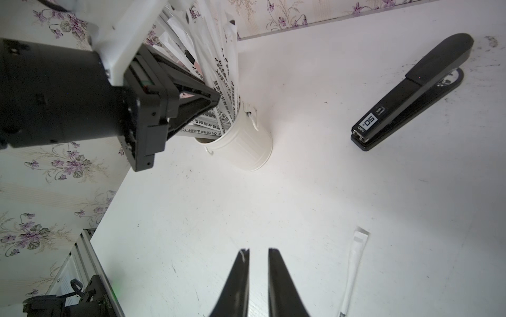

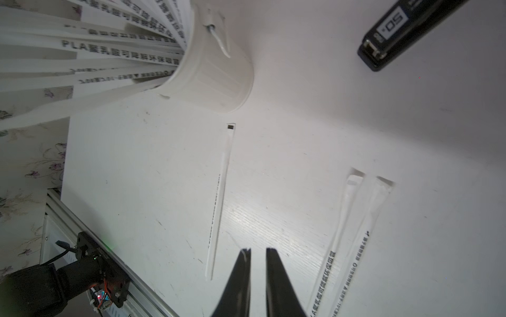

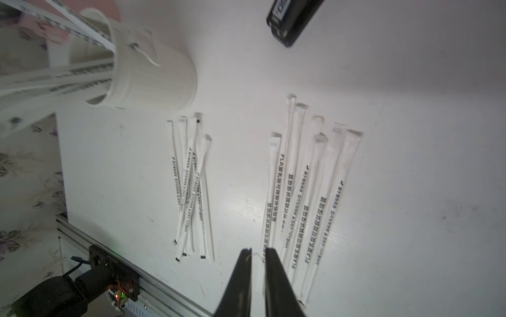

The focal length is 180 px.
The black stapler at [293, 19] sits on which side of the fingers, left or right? Easy: right.
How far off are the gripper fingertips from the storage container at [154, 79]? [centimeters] 22.3 centimeters away.
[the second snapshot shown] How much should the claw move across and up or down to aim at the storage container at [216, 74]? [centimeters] Needs 4.1 centimeters left and 7.8 centimeters up to point at the storage container at [216, 74].
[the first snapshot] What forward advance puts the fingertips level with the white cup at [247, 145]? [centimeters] About 18.9 centimeters.
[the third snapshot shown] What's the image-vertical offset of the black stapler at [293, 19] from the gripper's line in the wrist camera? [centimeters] Moving 12.6 centimeters up aligns it.
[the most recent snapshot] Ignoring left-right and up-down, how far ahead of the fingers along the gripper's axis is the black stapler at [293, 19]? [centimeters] That'd be 16.8 centimeters.
